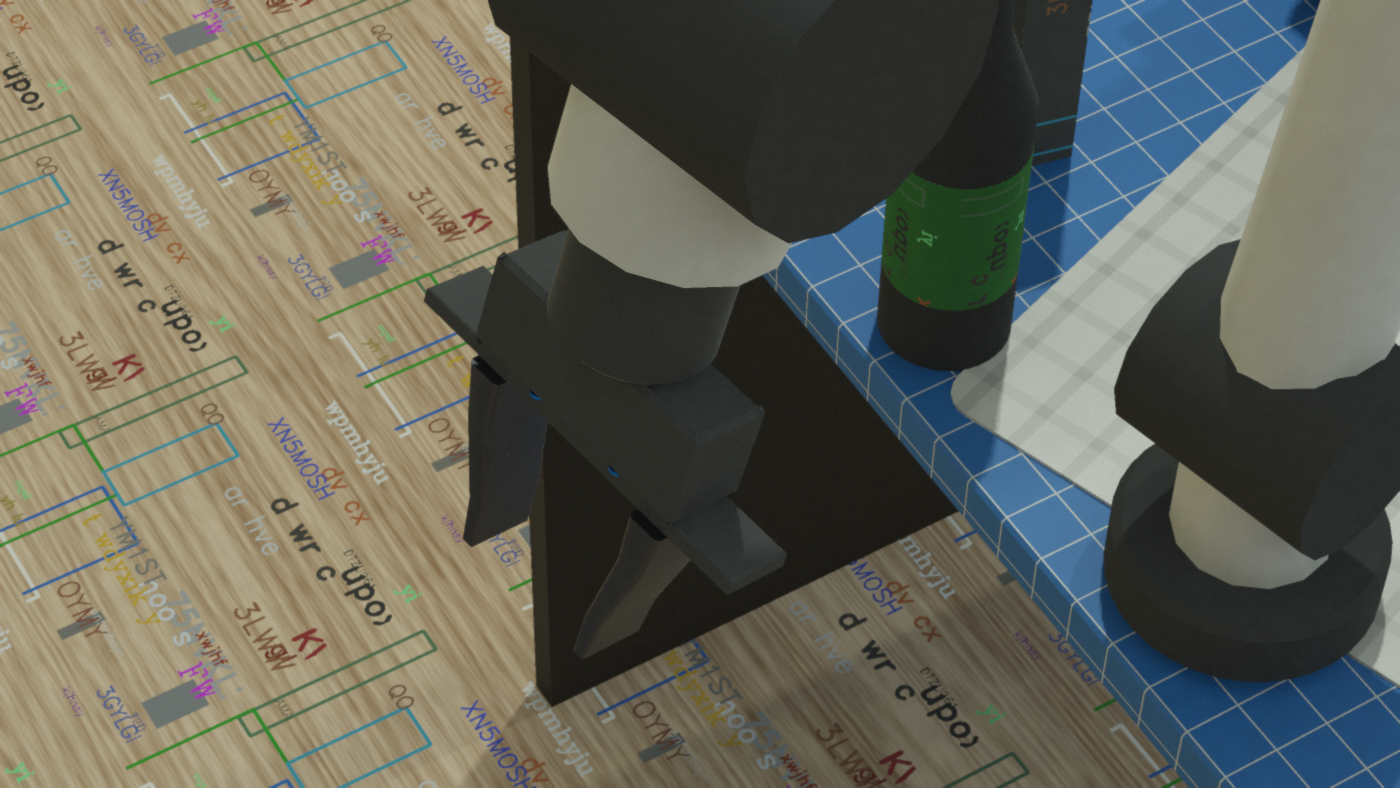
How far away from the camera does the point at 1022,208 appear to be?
1.438 m

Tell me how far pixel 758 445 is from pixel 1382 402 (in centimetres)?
79.9

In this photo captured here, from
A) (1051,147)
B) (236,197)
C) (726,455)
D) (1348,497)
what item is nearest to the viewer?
(726,455)

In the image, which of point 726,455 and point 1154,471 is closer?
point 726,455

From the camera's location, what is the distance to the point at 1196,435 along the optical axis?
1314 mm

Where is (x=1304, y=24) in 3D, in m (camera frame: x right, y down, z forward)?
(0.292, -0.179, 1.642)

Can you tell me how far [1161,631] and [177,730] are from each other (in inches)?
35.18

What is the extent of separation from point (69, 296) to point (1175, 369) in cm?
119.9

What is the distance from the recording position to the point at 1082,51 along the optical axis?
1529 mm

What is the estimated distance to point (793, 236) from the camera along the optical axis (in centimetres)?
84.3

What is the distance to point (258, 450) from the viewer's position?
2251 millimetres

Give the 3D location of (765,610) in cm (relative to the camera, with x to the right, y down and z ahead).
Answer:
(4.2, 13.8, 217.1)

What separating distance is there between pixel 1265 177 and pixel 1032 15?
0.258 metres

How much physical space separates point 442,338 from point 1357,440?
44.15 inches

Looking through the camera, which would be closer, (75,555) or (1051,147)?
(1051,147)

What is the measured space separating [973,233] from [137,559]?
918 mm

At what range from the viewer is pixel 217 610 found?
2165mm

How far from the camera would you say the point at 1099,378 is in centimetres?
149.1

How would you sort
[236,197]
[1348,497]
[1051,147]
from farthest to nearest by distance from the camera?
[236,197] > [1051,147] > [1348,497]

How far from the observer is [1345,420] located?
127.7 cm

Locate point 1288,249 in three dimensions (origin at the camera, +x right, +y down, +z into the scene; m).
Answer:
(0.217, -0.053, 1.255)

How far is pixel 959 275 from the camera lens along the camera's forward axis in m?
1.445
